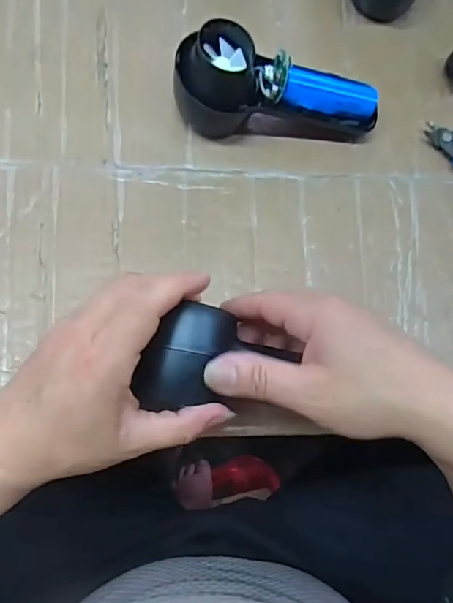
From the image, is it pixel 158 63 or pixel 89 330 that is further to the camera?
pixel 158 63

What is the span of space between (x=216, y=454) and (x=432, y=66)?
832mm

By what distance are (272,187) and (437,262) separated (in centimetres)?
14.1

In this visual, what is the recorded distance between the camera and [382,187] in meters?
0.379

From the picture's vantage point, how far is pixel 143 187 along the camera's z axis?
0.366m

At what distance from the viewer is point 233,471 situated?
2.834 feet

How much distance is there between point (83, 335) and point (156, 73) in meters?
0.235

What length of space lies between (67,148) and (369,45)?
256 mm

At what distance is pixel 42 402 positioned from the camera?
24.9cm

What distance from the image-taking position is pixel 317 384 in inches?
9.41

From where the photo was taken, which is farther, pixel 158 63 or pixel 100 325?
pixel 158 63

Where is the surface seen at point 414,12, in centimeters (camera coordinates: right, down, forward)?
(16.1, -23.6, 42.6)

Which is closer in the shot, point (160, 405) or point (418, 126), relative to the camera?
point (160, 405)

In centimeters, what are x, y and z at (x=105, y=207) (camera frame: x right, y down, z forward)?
(-8.5, -6.3, 36.1)

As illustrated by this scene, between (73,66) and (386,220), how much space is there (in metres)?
0.261

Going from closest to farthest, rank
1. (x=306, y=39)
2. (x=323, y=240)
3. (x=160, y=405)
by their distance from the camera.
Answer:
(x=160, y=405) < (x=323, y=240) < (x=306, y=39)

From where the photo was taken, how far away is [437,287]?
1.171ft

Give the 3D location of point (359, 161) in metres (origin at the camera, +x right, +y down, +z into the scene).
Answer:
(0.107, -0.106, 0.384)

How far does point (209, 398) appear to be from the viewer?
0.923 ft

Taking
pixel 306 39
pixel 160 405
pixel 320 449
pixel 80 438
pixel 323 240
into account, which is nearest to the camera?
pixel 80 438

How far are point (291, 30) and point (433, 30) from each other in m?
0.122

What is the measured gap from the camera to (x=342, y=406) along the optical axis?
0.764 feet

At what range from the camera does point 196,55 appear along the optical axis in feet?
1.120
